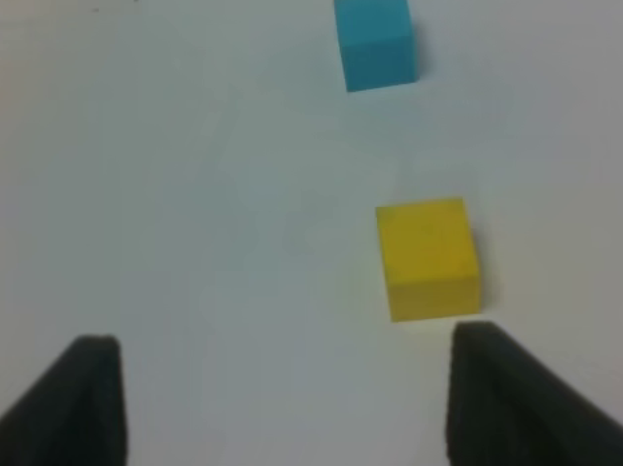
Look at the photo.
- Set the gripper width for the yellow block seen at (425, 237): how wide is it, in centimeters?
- Approximately 3.9 cm
